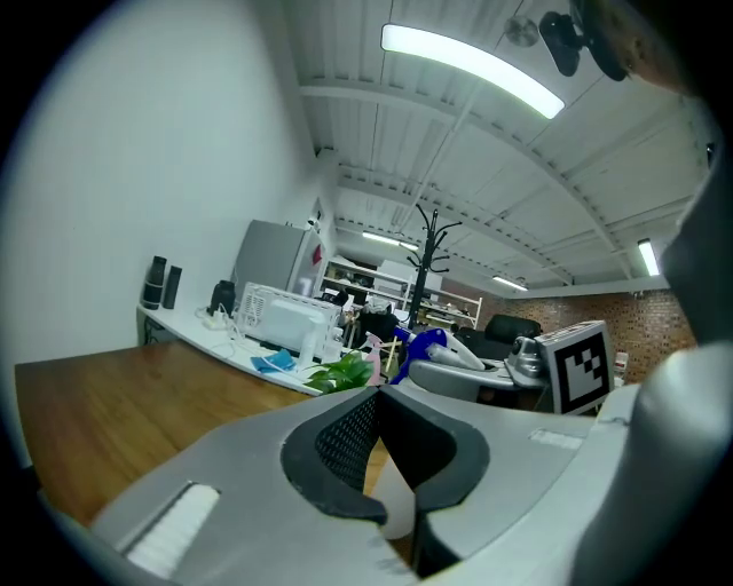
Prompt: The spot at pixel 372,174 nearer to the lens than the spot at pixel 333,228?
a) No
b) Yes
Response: b)

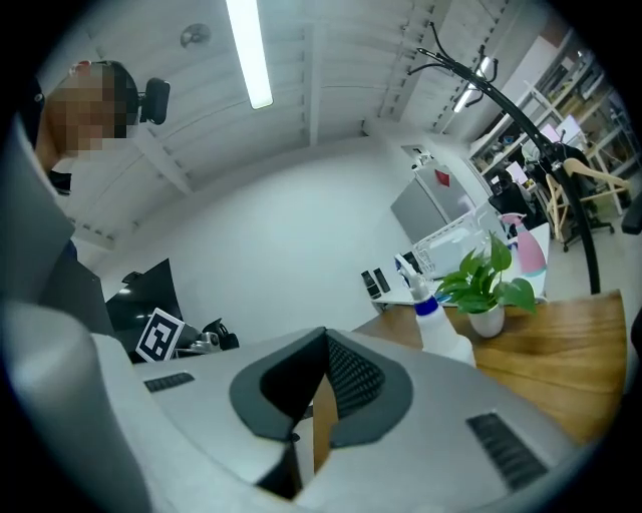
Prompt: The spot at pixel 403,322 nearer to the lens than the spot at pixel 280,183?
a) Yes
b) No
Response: a)

